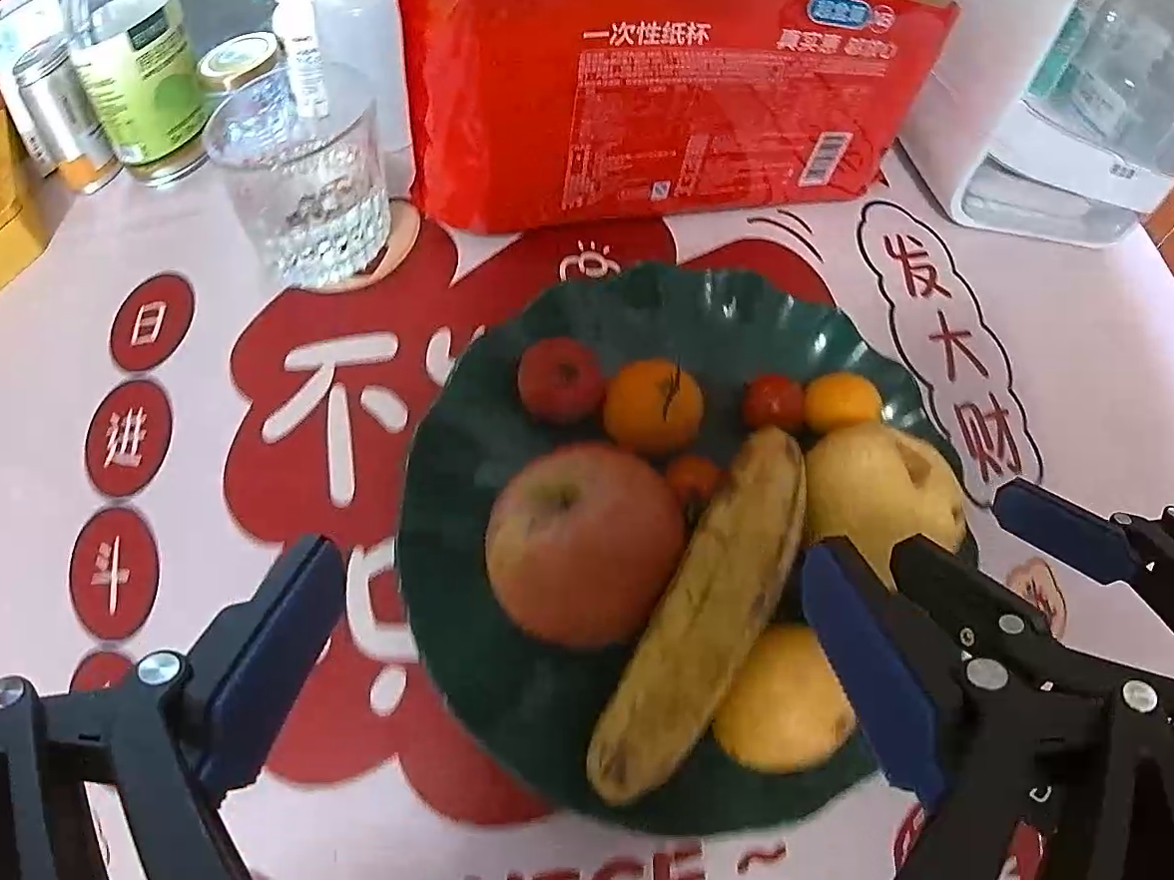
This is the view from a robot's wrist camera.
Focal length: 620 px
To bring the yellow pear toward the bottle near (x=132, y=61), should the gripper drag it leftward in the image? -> yes
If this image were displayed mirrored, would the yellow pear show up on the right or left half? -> left
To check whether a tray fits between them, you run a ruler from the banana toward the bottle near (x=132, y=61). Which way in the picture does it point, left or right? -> left
